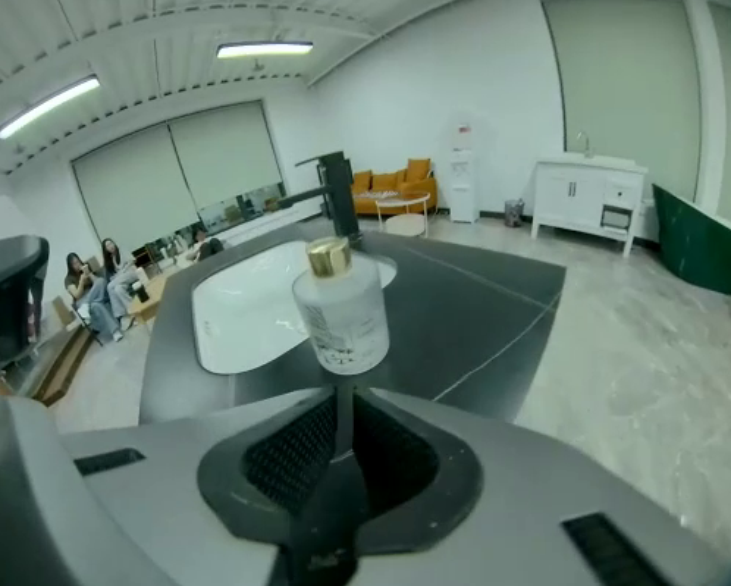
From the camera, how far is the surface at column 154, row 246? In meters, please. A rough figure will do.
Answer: 2.80 m
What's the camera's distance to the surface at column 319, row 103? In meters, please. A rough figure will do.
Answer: 3.48 m
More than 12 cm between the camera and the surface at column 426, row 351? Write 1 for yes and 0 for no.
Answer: 1
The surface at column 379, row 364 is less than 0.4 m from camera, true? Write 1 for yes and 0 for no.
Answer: 1
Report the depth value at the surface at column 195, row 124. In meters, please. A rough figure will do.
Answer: 2.52 m
